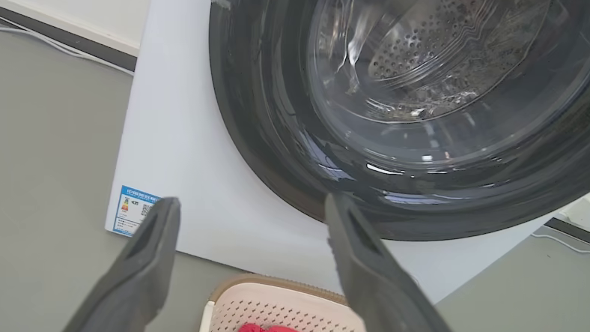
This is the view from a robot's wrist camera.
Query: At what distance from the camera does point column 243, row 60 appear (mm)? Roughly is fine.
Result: 350 millimeters
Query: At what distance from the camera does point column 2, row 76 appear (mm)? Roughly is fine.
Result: 692 millimeters
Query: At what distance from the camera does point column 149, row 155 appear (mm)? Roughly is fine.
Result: 447 millimeters
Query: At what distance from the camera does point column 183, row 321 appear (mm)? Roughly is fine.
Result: 514 millimeters
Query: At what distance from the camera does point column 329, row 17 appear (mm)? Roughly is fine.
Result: 354 millimeters
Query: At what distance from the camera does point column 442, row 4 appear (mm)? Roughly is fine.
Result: 357 millimeters
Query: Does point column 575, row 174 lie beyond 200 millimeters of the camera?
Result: yes
